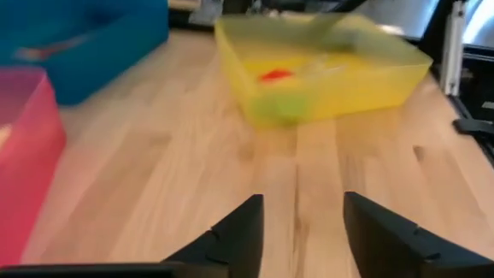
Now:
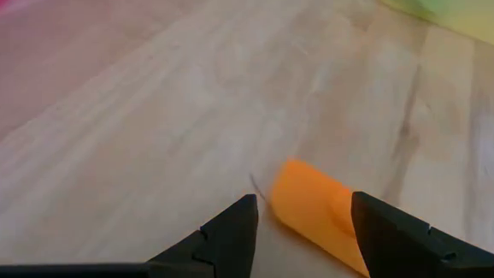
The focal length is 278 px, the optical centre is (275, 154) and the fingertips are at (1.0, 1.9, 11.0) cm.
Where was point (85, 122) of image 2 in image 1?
out of view
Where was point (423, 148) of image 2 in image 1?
[313, 231]
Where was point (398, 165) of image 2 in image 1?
[298, 255]
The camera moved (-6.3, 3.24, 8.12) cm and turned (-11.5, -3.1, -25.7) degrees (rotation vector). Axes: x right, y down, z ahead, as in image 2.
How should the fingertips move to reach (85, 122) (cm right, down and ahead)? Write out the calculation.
Same point in image 1: out of view, so can't triangulate
Estimated depth ≈ 11.0 cm
Right of the camera = (x - centre x) × depth / focal length = (85 - 275) × 11.0 / 278 = -7.5 cm
Down from the camera = (y - centre y) × depth / focal length = (122 - 154) × 11.0 / 278 = -1.3 cm
From the fingertips = (right, down, depth) - fingertips = (-7.5, -1.3, 11.0) - (1.0, 1.9, 11.0) = (-8.5, -3.2, 0.0) cm
If I closed now, would that point be between the fingertips? no
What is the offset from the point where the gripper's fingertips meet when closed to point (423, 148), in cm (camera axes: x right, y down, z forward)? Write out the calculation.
Same point in image 1: (313, 231)
Lens distortion: small
With the camera's turn undone = (313, 231) rotated by (11.5, 3.1, 25.7) degrees = (302, 187)
Parallax in x = 302 - 423 = -121 px
Pixels from centre = 302 - 275 = 27 px
Depth = (focal length × move right - pixels from centre × move ahead) / parallax = (278 × (-6.3) - 27 × 8.12) / (-121) = (-1751.4 - 219.24) / (-121) = -1970.64 / (-121) = 16.3 cm
Right of the camera = (x - centre x) × depth / focal length = (423 - 275) × 16.3 / 278 = 8.7 cm
Down from the camera = (y - centre y) × depth / focal length = (148 - 154) × 16.3 / 278 = -0.4 cm
From the fingertips = (right, down, depth) - fingertips = (8.7, -0.4, 16.3) - (1.0, 1.9, 11.0) = (7.7, -2.3, 5.3) cm
If I closed now, would that point be between the fingertips? no
